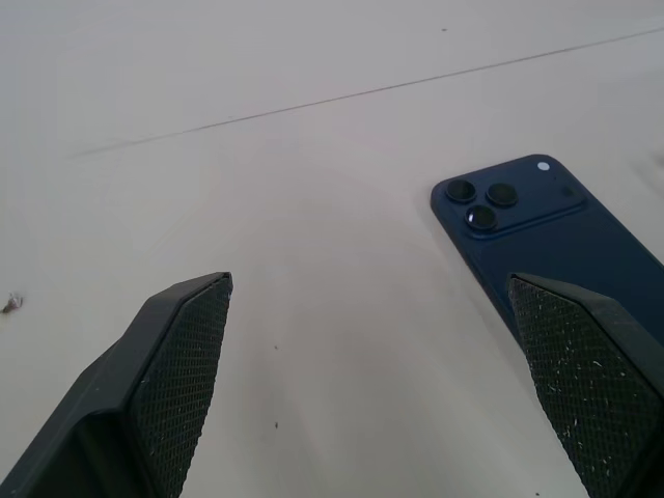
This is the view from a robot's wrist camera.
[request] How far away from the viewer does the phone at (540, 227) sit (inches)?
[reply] 7.6
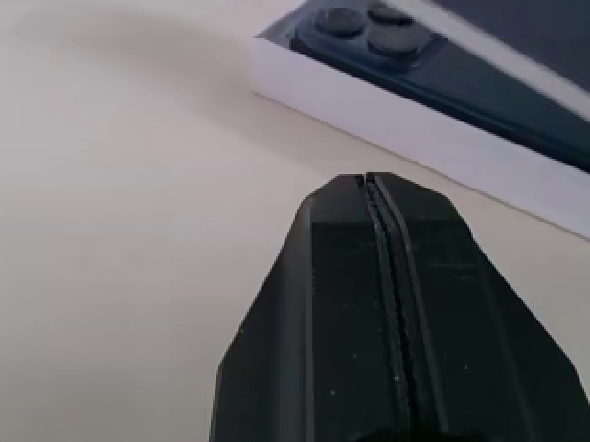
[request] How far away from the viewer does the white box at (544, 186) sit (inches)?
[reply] 8.1
